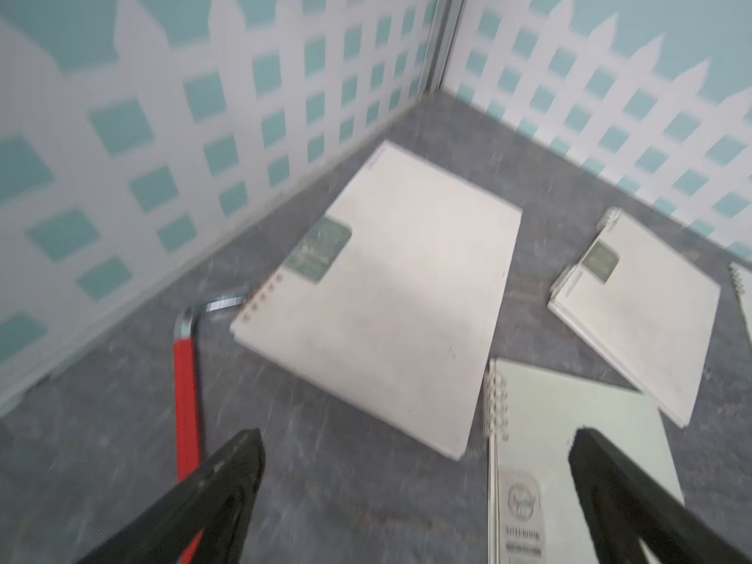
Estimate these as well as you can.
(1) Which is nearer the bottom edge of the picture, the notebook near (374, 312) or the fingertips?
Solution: the fingertips
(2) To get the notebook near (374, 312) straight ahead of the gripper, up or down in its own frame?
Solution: down
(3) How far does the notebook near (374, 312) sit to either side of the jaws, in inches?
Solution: 1.2 left
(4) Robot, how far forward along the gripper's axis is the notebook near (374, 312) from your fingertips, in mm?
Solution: 154
